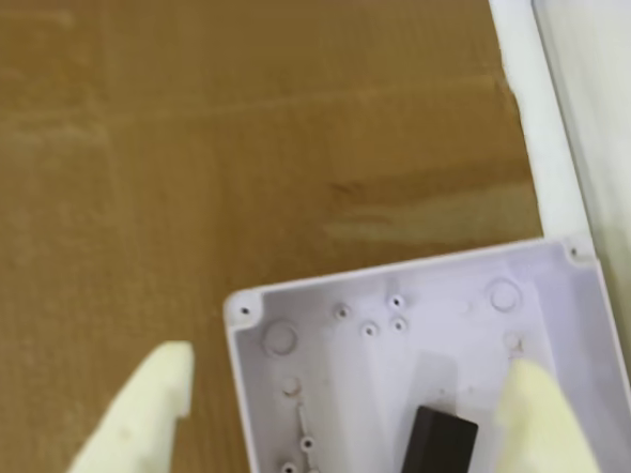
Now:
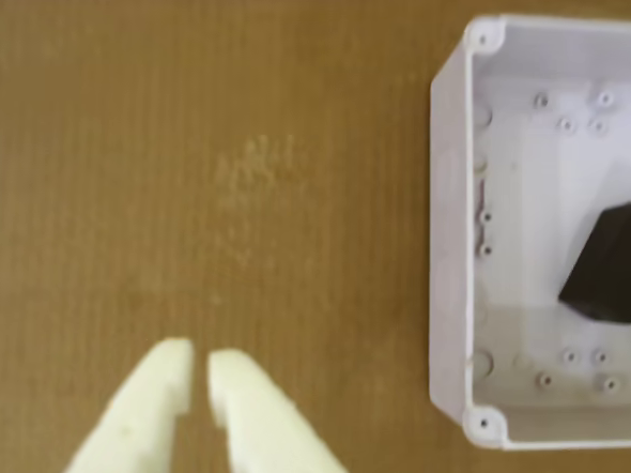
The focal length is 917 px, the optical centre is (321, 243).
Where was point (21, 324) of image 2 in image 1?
out of view
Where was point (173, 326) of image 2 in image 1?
out of view
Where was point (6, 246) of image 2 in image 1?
out of view
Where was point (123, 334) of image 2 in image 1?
out of view
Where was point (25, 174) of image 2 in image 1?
out of view
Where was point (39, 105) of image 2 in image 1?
out of view
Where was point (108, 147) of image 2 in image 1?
out of view
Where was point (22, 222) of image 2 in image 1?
out of view
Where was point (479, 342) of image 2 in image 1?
out of view
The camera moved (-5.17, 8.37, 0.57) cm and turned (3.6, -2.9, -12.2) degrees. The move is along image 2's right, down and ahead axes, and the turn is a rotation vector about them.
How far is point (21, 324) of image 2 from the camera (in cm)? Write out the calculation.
Match in image 1: out of view, so can't triangulate
Depth: about 25.5 cm
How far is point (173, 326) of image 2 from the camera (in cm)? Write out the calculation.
Match in image 1: out of view, so can't triangulate
Depth: about 26.1 cm
